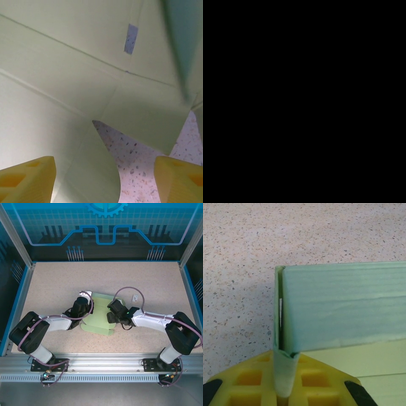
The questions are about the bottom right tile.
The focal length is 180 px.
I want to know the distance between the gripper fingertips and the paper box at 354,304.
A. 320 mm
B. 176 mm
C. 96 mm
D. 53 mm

D

